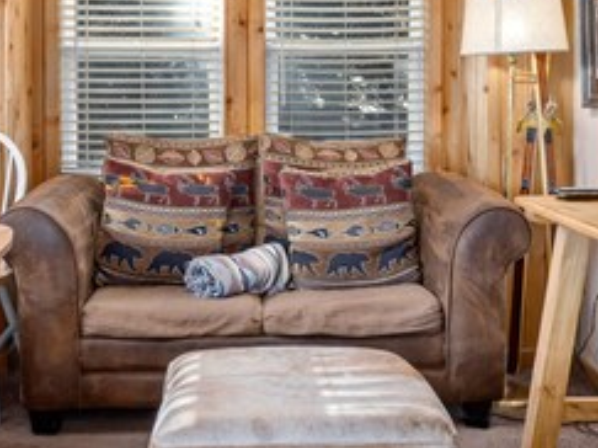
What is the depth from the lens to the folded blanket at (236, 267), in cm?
342.0
